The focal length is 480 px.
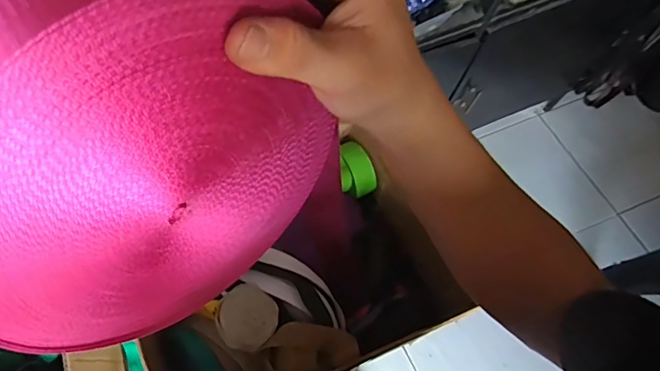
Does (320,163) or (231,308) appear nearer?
(320,163)

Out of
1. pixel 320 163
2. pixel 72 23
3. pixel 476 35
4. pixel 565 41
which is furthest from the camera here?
pixel 565 41

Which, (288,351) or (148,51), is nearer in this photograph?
(148,51)

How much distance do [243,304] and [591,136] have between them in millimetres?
1538

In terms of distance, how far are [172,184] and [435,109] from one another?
139 millimetres

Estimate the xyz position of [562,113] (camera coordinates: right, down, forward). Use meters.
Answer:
(0.772, -0.242, 1.829)

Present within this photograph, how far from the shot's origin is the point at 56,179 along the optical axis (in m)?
0.16

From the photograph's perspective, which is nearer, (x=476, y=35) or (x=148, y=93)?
(x=148, y=93)

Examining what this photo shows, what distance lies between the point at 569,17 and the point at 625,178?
1.873ft

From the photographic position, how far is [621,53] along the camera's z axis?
155.0cm

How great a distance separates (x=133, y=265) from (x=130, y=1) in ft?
0.41

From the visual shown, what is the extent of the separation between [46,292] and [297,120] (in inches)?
5.53

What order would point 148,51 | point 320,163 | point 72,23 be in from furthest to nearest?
point 320,163 > point 148,51 > point 72,23

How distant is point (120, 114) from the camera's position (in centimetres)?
16.5

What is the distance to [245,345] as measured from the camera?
2.111ft

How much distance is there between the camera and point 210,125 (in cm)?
19.4

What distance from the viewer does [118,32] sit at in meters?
0.15

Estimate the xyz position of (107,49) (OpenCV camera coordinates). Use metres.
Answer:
(-0.074, -0.045, 0.150)

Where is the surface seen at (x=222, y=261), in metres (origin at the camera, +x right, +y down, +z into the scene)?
(-0.064, 0.045, 0.270)

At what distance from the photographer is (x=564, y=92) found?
179.3cm

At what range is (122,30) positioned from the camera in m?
0.15

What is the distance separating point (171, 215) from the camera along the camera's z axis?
0.21 metres

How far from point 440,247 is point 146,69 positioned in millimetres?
249
